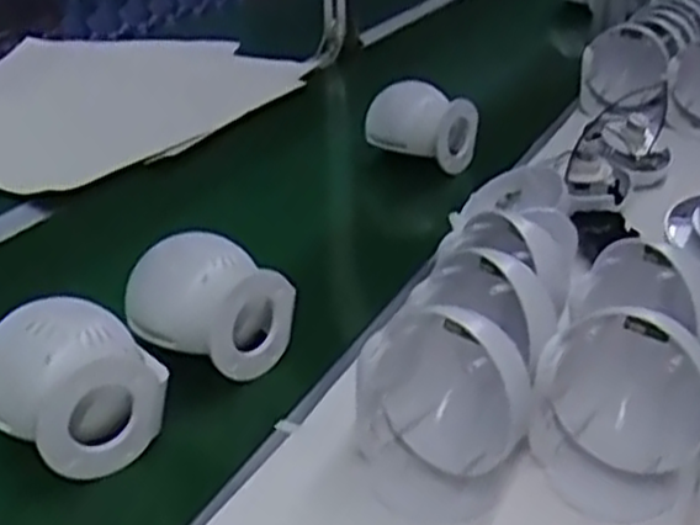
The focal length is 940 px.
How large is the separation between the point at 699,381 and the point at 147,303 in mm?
406

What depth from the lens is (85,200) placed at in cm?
104.6

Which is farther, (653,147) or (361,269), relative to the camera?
(361,269)

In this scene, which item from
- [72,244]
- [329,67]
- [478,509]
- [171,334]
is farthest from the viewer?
[329,67]

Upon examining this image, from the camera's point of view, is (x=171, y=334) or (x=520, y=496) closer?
(x=520, y=496)

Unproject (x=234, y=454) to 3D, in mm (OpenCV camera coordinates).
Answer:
(-92, 153, 753)

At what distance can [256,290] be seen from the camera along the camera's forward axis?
2.380 feet

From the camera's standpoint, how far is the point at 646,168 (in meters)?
1.047

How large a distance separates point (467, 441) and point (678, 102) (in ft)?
2.352

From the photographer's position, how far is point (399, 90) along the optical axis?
109.7cm

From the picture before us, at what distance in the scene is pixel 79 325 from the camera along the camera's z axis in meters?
0.642

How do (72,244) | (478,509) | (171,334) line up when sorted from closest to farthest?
1. (478,509)
2. (171,334)
3. (72,244)

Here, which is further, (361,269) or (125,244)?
(361,269)

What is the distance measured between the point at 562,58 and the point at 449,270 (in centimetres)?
130.1

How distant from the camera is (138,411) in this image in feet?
2.096

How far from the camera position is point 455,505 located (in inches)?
24.18

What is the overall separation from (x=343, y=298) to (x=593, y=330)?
3.419ft

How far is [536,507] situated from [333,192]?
1000 millimetres

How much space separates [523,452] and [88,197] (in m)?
0.606

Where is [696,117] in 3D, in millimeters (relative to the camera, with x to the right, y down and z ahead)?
(439, -183, 1169)

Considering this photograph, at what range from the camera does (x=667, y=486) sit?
0.609 metres

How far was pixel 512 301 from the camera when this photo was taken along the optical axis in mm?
624

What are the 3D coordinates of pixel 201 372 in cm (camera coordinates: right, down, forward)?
(-11.4, 8.5, 72.9)
